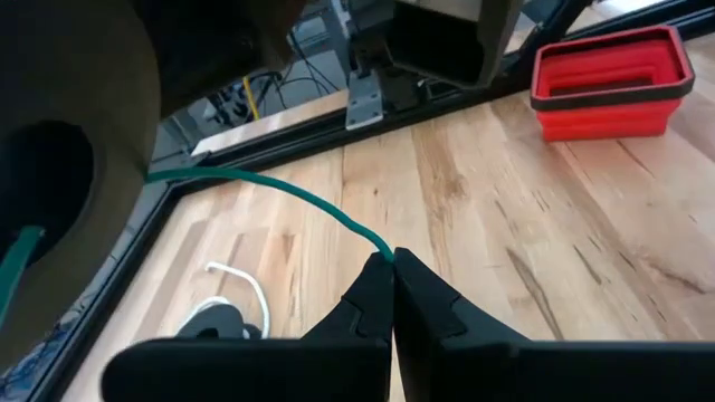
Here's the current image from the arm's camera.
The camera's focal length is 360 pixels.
<question>which is deeper point x=244, y=379 or point x=628, y=166</question>
<answer>point x=628, y=166</answer>
<question>At what distance from the camera does point x=305, y=146 appear? Give it in inches.</question>
<answer>roughly 19.4 inches</answer>
<question>Find the difference in distance from the camera, point x=661, y=111 versus point x=65, y=257. Give it in inches.</question>
<answer>roughly 8.8 inches</answer>
